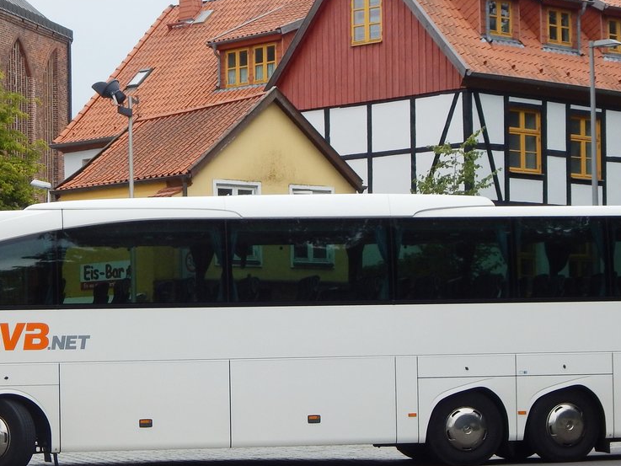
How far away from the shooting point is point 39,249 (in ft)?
62.2

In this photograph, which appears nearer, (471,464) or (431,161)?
(471,464)

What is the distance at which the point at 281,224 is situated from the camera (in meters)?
19.6

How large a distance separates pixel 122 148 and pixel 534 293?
27.0 meters

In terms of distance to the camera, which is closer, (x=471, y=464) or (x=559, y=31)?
(x=471, y=464)

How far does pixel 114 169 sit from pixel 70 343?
25145 millimetres

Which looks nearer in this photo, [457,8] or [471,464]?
[471,464]

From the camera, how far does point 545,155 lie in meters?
41.8

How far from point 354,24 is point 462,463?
25512 millimetres

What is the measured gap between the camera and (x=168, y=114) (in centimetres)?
4854

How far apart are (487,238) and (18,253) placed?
587 cm

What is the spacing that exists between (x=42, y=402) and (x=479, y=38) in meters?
25.4

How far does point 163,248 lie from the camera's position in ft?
63.1

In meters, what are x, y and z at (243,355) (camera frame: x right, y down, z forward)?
(-0.83, 1.50, 19.24)

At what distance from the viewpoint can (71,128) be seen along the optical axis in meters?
53.7

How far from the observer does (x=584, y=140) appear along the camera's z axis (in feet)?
142

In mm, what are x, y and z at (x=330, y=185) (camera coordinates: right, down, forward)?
(538, -1257, 41886)

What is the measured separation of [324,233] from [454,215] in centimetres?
170

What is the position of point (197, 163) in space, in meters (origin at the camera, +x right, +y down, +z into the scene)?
(-2.88, -1.78, 39.89)

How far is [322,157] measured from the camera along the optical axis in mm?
41968

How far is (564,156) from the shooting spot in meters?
42.3
